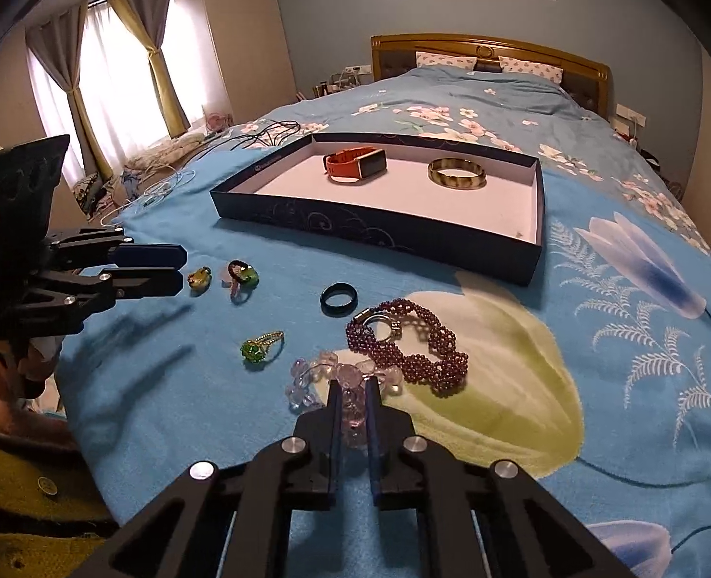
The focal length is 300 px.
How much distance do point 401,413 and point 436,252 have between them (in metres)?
0.121

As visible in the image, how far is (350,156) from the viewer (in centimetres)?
33.4

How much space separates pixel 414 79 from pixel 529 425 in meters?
1.982

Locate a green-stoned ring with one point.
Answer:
[258, 348]

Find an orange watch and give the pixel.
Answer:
[354,165]

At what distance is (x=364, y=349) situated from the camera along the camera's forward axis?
15.2 cm

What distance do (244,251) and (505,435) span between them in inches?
8.84

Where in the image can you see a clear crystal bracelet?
(344,382)

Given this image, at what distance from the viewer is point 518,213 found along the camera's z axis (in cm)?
23.0

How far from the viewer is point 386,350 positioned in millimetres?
149

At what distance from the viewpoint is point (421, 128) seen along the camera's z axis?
57.4 centimetres

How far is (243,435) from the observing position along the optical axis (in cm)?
12.3

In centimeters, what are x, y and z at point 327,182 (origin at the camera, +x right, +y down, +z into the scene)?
(-3.0, -11.6, 30.7)

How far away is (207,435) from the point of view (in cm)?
12.3

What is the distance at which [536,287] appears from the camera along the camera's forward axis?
166 mm

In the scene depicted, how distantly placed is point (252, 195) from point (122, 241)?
11.8 centimetres

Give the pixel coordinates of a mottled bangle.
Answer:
(456,173)

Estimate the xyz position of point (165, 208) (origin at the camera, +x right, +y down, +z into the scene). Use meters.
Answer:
(-0.269, -0.121, 0.349)

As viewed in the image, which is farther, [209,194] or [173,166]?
[173,166]

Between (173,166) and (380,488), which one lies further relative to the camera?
(173,166)

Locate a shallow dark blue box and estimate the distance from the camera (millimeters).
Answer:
(397, 233), 195 millimeters

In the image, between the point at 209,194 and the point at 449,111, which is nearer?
the point at 209,194

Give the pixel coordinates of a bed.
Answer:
(614, 320)
